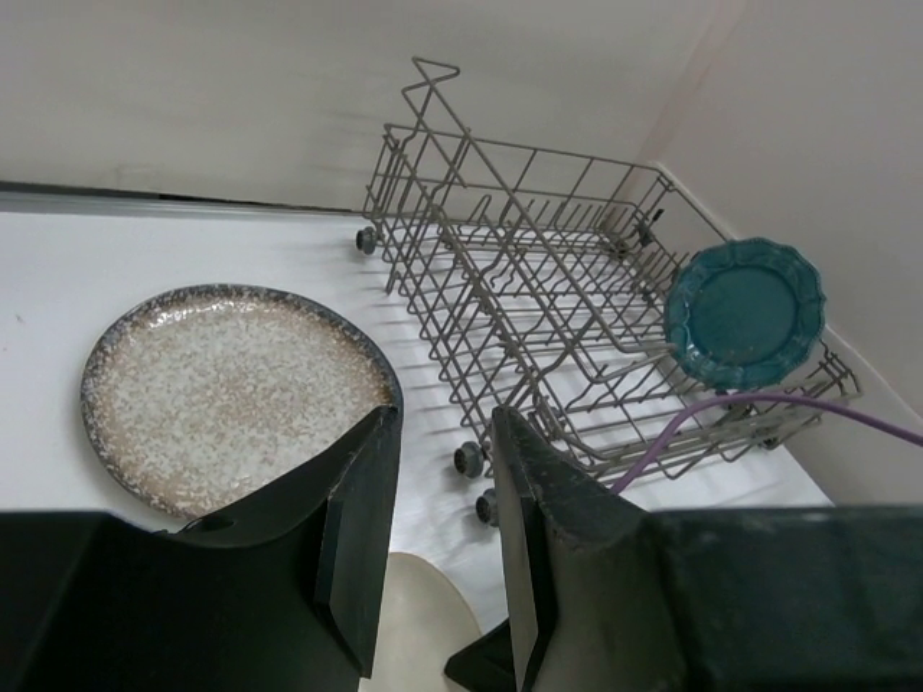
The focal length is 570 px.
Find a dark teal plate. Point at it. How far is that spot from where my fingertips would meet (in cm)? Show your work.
Where the fingertips would meet: at (443, 415), depth ≈ 14.9 cm
Dark teal plate: at (744, 303), depth ≈ 74.8 cm
Forward = object depth − fingertip depth = 74.8 − 14.9 = 59.9 cm
Right of the fingertips ≈ 37.8 cm
Down from the fingertips ≈ -8.4 cm
Straight-line distance = √(forward² + right² + down²) = √(59.9² + 37.8² + (-8.4)²) = 71.3 cm
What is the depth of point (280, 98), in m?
0.65
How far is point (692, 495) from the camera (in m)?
0.66
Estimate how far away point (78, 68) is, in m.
0.55
